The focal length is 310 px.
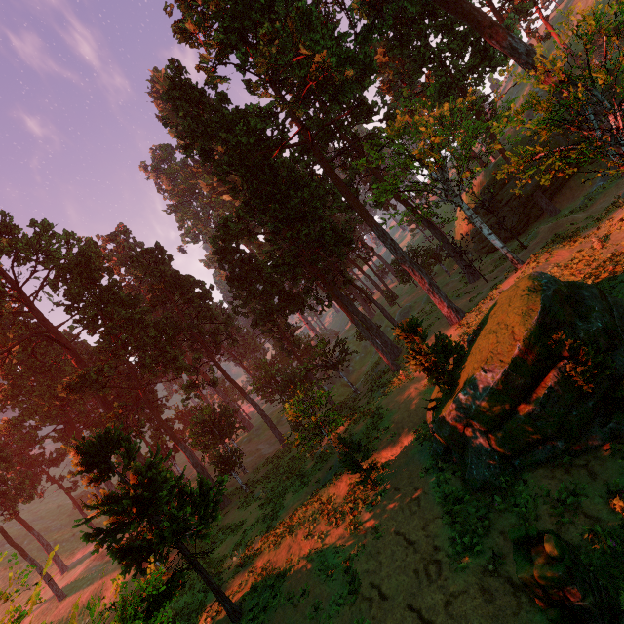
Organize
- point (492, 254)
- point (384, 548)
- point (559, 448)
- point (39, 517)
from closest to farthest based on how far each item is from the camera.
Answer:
point (559, 448) → point (384, 548) → point (492, 254) → point (39, 517)

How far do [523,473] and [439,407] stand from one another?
3.73m

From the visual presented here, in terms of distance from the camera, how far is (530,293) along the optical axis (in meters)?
11.3

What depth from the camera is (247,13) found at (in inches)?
946

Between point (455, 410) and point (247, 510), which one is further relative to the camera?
point (247, 510)

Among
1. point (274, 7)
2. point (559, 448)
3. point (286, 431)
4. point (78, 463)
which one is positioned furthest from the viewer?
point (286, 431)

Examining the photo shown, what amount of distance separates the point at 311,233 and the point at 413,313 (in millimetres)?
21188

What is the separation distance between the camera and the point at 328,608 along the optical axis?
41.2ft

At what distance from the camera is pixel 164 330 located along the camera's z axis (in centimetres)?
3306

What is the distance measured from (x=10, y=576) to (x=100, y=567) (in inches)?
1725

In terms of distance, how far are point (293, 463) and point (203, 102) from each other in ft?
125

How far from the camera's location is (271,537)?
19.2 m

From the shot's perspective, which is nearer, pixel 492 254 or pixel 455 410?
pixel 455 410

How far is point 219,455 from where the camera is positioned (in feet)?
100

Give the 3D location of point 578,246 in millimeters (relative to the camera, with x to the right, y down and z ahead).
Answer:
(18589, -4588, 21750)

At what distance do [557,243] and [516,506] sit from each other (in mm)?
21716

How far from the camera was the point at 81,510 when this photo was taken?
169ft

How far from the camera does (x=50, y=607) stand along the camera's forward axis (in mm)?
33562

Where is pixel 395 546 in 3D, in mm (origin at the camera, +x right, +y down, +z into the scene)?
(3467, 9753, 12977)

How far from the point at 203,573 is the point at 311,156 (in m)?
35.3

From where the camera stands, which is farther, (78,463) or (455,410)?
(78,463)

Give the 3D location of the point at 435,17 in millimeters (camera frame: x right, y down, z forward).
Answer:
(12341, -29511, 31219)

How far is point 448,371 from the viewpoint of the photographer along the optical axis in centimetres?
1433
